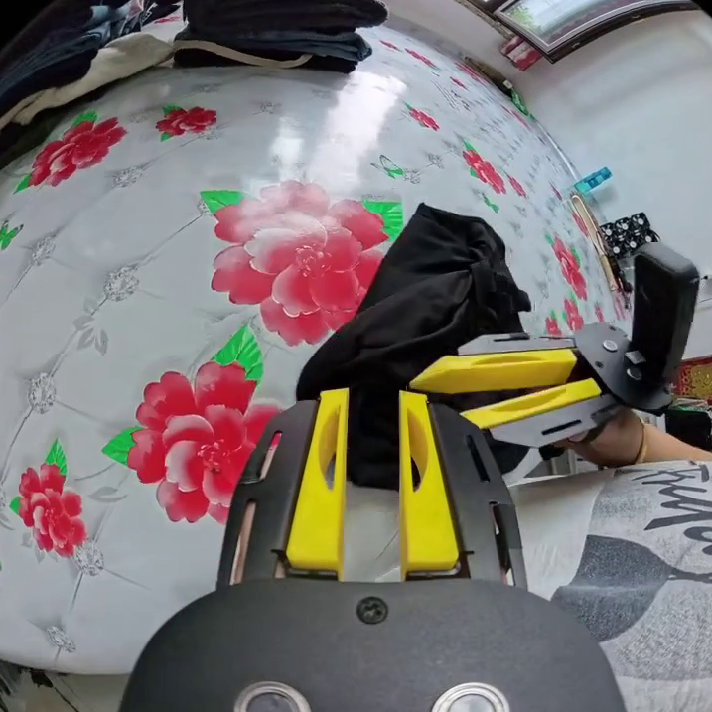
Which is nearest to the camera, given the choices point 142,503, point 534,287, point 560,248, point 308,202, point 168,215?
point 142,503

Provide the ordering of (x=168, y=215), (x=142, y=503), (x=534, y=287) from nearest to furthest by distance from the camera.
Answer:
(x=142, y=503), (x=168, y=215), (x=534, y=287)

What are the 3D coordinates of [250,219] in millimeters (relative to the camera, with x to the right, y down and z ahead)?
(-113, -147, 276)

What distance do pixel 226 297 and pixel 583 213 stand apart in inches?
60.09

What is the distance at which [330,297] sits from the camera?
28.9cm

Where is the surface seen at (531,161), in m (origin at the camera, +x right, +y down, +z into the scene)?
(0.678, -0.820, 0.853)

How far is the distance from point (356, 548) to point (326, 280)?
27.4 cm

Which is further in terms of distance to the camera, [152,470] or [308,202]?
[308,202]

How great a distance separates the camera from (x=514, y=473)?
1.101 ft

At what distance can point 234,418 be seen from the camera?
220mm

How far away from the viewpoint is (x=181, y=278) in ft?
0.76

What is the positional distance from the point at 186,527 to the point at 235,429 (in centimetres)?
9.4

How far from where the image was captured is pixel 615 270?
96.8 cm

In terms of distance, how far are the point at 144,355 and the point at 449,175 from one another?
56.9 centimetres

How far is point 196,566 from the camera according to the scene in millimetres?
167

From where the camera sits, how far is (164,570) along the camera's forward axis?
0.15 metres

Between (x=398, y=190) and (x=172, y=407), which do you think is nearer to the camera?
(x=172, y=407)

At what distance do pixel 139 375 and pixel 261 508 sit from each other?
203 mm

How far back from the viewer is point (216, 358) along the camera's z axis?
22.7 centimetres

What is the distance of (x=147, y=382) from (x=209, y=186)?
0.22m

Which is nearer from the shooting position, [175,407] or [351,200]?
[175,407]

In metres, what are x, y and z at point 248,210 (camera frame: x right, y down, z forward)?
(-0.118, -0.161, 0.277)

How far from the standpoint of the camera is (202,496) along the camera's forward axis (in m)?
0.19
